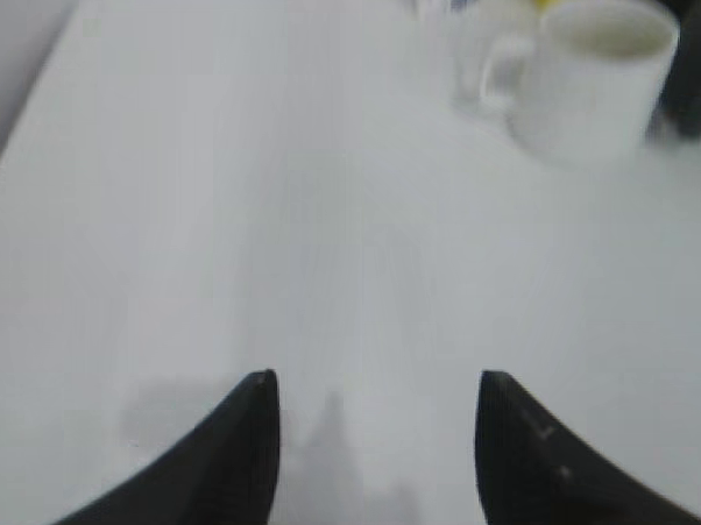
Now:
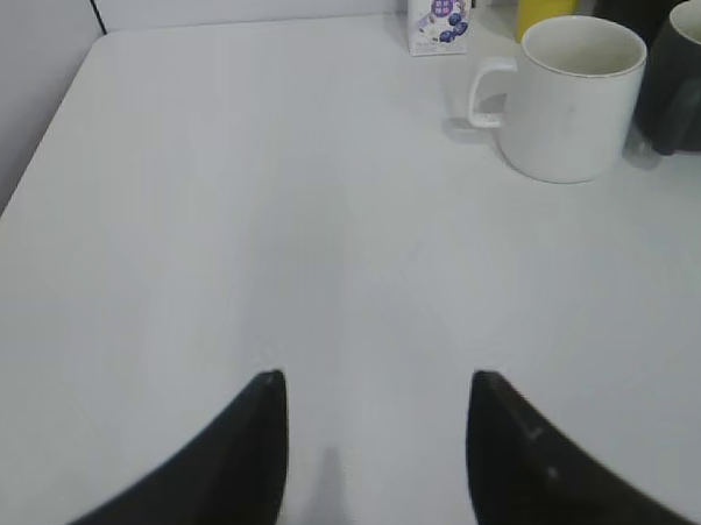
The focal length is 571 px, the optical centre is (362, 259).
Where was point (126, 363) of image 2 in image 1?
[114, 389]
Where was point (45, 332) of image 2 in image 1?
[30, 352]
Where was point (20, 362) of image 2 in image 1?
[4, 386]
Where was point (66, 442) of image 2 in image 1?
[53, 477]
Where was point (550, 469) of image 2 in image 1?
on the gripper
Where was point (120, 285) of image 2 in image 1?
[107, 300]
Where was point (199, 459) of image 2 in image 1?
on the gripper
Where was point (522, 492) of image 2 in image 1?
on the gripper
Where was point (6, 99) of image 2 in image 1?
out of view
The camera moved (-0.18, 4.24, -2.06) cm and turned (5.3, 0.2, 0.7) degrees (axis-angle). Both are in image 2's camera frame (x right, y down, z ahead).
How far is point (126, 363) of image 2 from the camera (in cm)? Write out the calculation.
Same point in image 1: (114, 389)
Lens distortion: small
Without the rotation = (114, 389) rotated by (-5.3, -0.2, -0.7) degrees = (107, 449)
Disparity in y = 449 - 363 = 86 px
Pixels from centre = 449 - 259 = 190 px
Depth = (focal length · move down - pixels from centre · move ahead) / disparity = (571 · 4.24 - 190 · (-2.06)) / 86 = (2421.04 - (-391.4)) / 86 = 2812.44 / 86 = 32.7 cm
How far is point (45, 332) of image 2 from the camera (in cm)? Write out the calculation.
Same point in image 1: (30, 352)
Lens distortion: small
Without the rotation = (30, 352) rotated by (-5.3, -0.2, -0.7) degrees = (22, 412)
Disparity in y = 412 - 332 = 80 px
Pixels from centre = 412 - 259 = 153 px
Depth = (focal length · move down - pixels from centre · move ahead) / disparity = (571 · 4.24 - 153 · (-2.06)) / 80 = (2421.04 - (-315.18)) / 80 = 2736.22 / 80 = 34.2 cm
